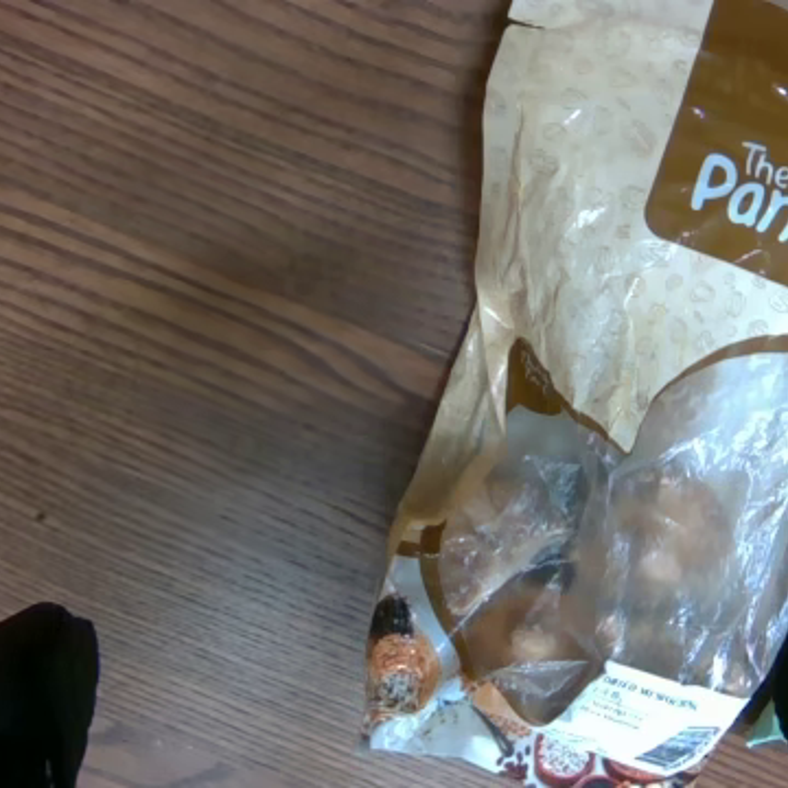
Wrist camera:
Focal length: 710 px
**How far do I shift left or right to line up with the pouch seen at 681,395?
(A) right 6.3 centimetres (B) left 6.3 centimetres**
A

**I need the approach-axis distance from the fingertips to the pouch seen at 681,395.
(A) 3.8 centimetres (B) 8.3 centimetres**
B

